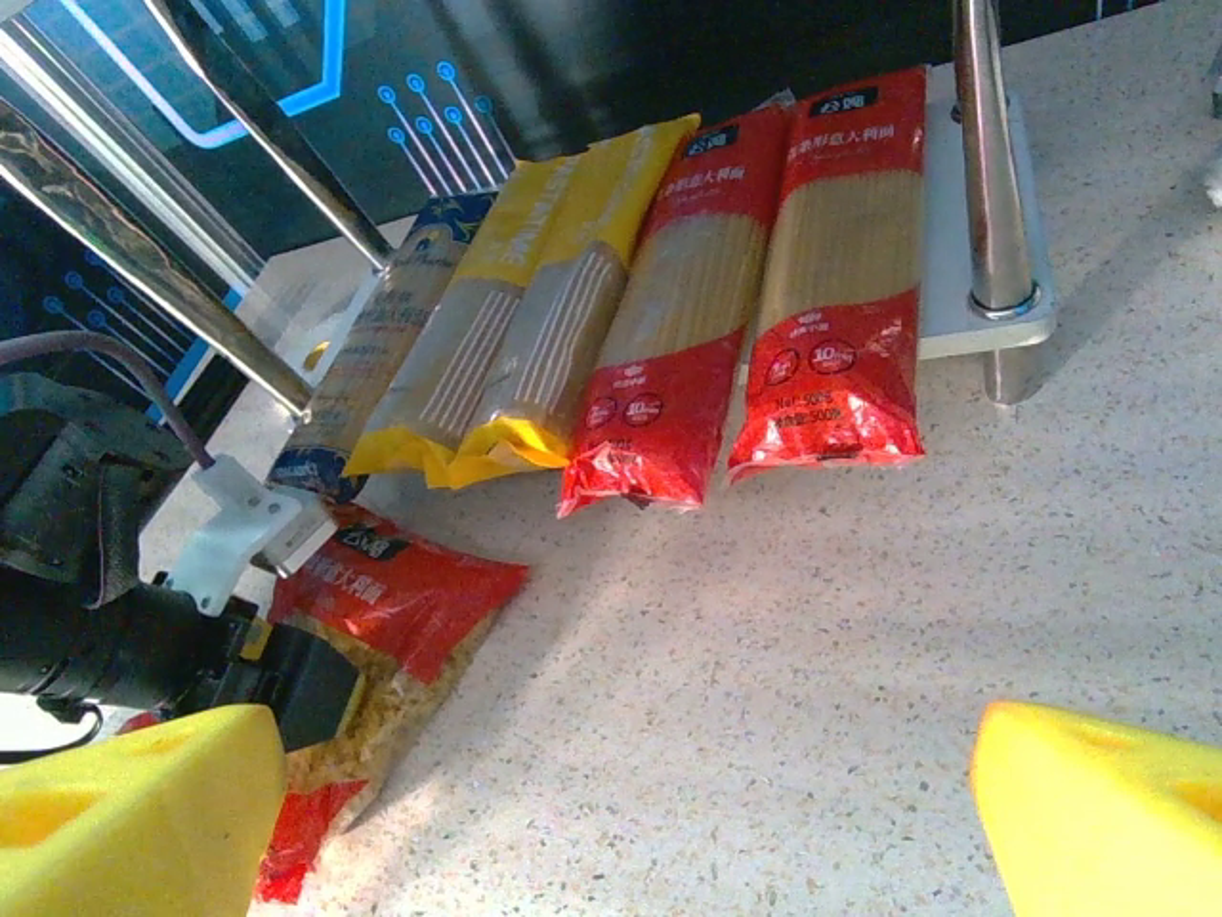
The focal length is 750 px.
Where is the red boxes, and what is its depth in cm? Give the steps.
Position in the image: (841, 268)
Opposite edges: (763, 273), (920, 274)
Apparent span = sqrt((920 - 763)^2 + (274 - 273)^2) = 157 px
Actual span: about 7.6 cm
Depth = focal length * actual span / apparent span = 750 * 7.6 / 157 = 36.3 cm
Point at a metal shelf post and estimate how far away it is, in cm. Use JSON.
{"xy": [984, 172], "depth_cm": 29.2}
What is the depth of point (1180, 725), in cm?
28.1
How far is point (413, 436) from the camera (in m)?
0.42
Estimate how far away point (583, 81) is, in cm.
66.8
